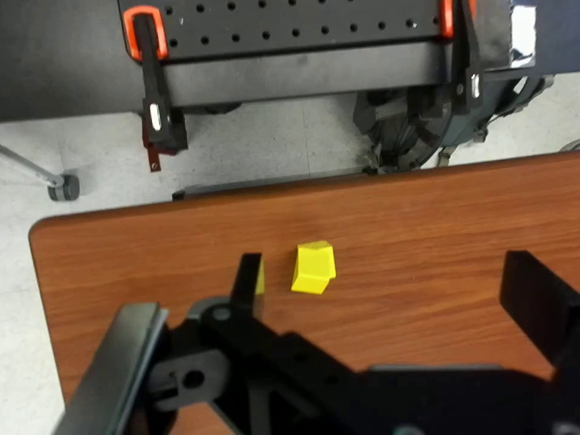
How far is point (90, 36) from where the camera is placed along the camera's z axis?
0.382m

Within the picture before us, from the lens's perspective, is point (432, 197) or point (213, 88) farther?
point (432, 197)

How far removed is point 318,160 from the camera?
4.020ft

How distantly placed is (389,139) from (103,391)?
1035mm

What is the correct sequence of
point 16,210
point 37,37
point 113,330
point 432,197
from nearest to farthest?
point 113,330, point 37,37, point 432,197, point 16,210

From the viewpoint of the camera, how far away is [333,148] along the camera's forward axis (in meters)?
1.225

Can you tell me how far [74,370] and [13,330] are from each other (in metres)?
0.938

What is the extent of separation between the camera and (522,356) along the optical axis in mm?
486

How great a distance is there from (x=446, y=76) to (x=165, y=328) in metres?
0.378

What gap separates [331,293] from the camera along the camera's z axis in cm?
45.1

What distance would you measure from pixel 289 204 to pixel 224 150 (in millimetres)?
796

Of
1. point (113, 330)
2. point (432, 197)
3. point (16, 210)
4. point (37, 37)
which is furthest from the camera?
point (16, 210)

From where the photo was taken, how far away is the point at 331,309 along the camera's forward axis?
0.453 metres

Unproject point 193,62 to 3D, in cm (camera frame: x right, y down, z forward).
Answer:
(-8.3, -13.4, 38.9)

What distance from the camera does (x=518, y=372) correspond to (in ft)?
0.306

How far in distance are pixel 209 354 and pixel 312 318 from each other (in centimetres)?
35.0

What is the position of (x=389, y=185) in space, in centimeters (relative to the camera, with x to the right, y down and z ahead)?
(10.2, -3.3, 44.4)

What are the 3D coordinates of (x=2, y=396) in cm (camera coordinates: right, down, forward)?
(-76.7, 47.8, 122.4)

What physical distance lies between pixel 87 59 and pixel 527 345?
527 mm

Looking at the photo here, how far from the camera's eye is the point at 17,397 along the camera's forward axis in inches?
48.38

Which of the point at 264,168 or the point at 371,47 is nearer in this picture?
the point at 371,47

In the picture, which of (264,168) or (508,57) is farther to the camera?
(264,168)

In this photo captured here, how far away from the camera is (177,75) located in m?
0.389
